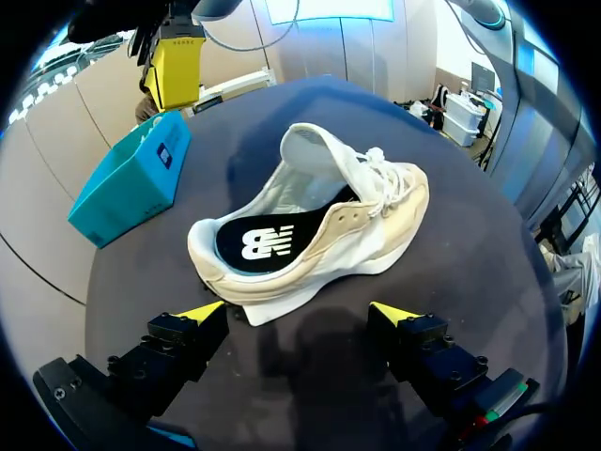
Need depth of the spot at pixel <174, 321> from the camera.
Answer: roughly 6.2 centimeters
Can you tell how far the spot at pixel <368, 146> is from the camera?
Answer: roughly 35.2 centimeters
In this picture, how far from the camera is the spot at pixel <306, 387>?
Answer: roughly 15.5 centimeters
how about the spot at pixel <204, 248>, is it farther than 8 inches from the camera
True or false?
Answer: false
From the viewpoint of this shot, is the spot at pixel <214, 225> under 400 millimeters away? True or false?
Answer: true
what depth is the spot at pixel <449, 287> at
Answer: roughly 18.2 centimeters
